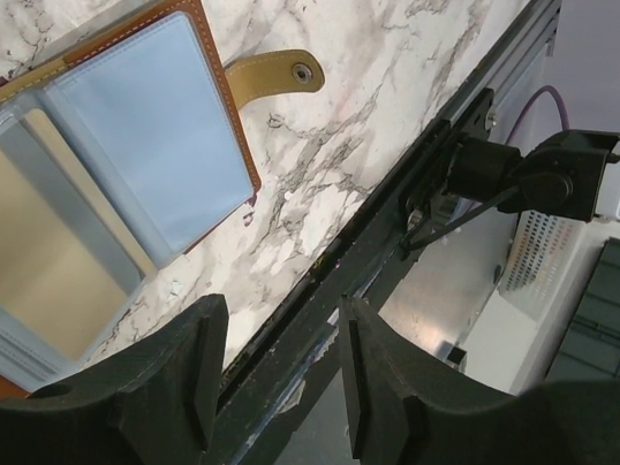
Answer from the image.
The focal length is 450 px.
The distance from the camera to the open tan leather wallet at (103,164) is 6.7 inches.
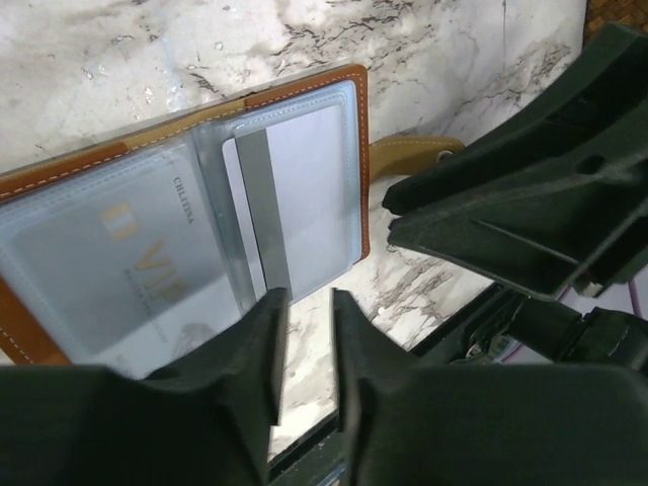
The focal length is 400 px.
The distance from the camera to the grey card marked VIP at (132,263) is 5.1 inches.
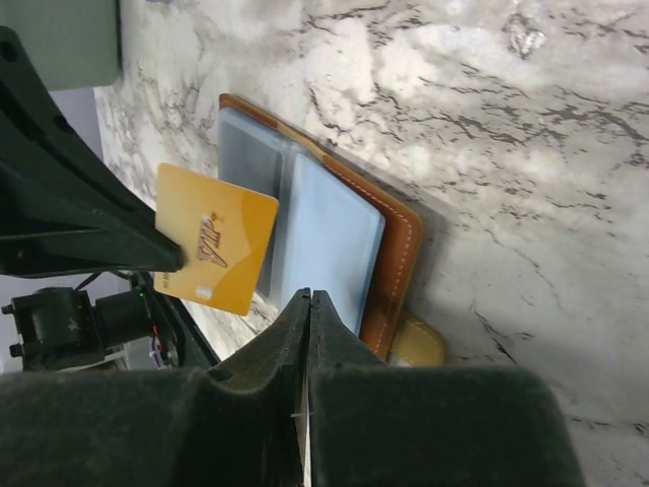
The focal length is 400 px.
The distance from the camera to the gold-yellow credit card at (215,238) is 7.7 inches.
